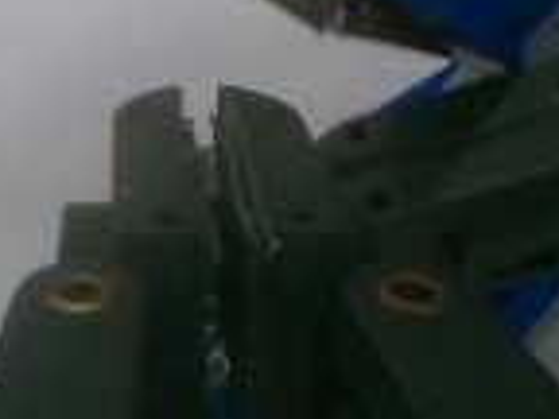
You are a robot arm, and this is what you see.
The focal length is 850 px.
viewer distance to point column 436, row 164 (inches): 4.2
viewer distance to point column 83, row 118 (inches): 7.6
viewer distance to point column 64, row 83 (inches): 7.8
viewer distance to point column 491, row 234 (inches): 4.2
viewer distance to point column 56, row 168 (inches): 7.2
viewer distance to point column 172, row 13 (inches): 8.6
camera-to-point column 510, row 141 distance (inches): 4.1
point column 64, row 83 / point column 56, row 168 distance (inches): 1.1
